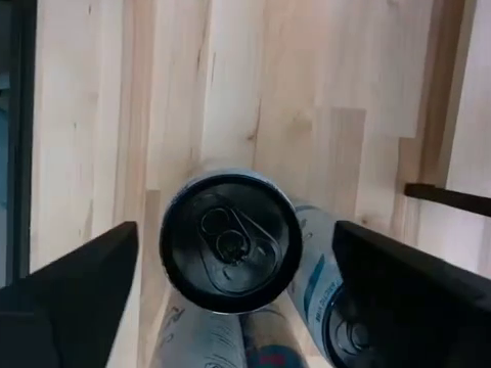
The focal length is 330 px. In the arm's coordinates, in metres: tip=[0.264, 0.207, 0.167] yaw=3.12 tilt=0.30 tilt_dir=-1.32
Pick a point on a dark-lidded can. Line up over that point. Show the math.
Dark-lidded can: pixel (230, 239)
Where the gripper would land: (243, 227)
Gap right in the image ≈ -0.005 m
Gap up in the image ≈ -0.005 m
Image right, in the arm's axes = (cos(yaw), sin(yaw)) = (cos(3.12), sin(3.12)) = (-1.000, 0.022)
Image up, in the arm's axes = (-sin(yaw), cos(yaw)) = (-0.022, -1.000)
Move = gap right * image right + gap up * image up = -0.005 * (-1.000, 0.022) + (-0.005) * (-0.022, -1.000) = (0.005, 0.005) m
Target = tip + move = (0.264, 0.207) + (0.005, 0.005) = (0.269, 0.212) m
Length of the move = sqrt(0.005^2 + 0.005^2) = 0.007 m
Lined up to begin with (within 0.02 m)? 0.007 < 0.02, so yes
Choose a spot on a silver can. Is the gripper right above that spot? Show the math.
Silver can: pixel (198, 338)
Where the gripper would land: (243, 227)
Gap right in the image ≈ -0.022 m
Gap up in the image ≈ -0.071 m
Image right, in the arm's axes = (cos(yaw), sin(yaw)) = (cos(3.12), sin(3.12)) = (-1.000, 0.022)
Image up, in the arm's axes = (-sin(yaw), cos(yaw)) = (-0.022, -1.000)
Move = gap right * image right + gap up * image up = -0.022 * (-1.000, 0.022) + (-0.071) * (-0.022, -1.000) = (0.024, 0.071) m
Target = tip + move = (0.264, 0.207) + (0.024, 0.071) = (0.288, 0.278) m
Length of the move = sqrt(0.024^2 + 0.071^2) = 0.075 m
Lined up (within 0.02 m)? 0.075 >= 0.02, so no
